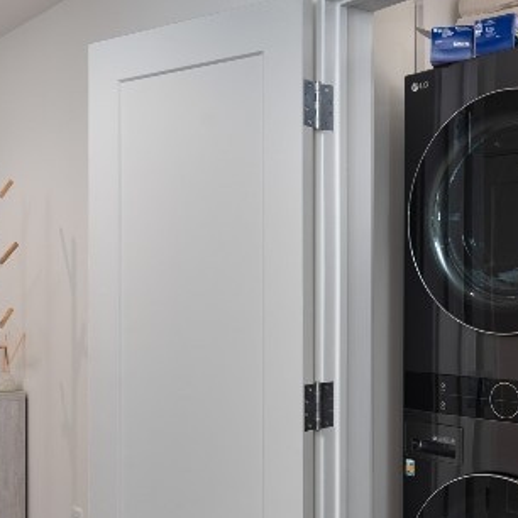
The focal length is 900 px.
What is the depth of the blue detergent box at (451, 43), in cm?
246.5
